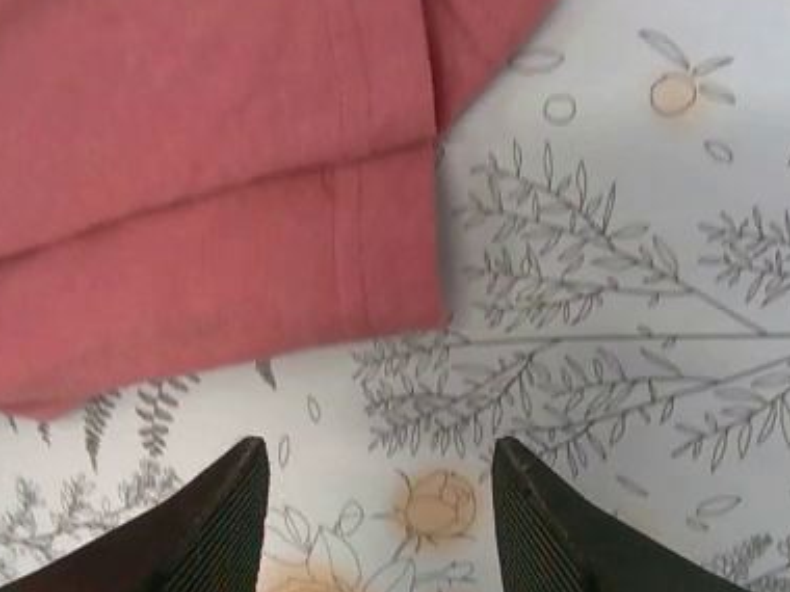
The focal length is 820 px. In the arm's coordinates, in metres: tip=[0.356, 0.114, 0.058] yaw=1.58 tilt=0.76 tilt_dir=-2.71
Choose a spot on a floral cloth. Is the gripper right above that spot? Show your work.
Floral cloth: pixel (747, 206)
Going straight down, the gripper lands at: (452, 399)
Gap right in the picture ~ 0.059 m
Gap up in the picture ~ 0.044 m
Picture right, in the arm's axes = (cos(yaw), sin(yaw)) = (cos(1.58), sin(1.58)) = (-0.009, 1.000)
Picture up, in the arm's axes = (-sin(yaw), cos(yaw)) = (-1.000, -0.009)
Move = gap right * picture right + gap up * picture up = 0.059 * (-0.009, 1.000) + 0.044 * (-1.000, -0.009) = (-0.045, 0.059) m
Goal = tip + move = (0.356, 0.114) + (-0.045, 0.059) = (0.311, 0.173) m
Length of the move = sqrt((-0.045)**2 + 0.059**2) = 0.074 m
Lined up (within 0.02 m)? 0.074 >= 0.02, so no
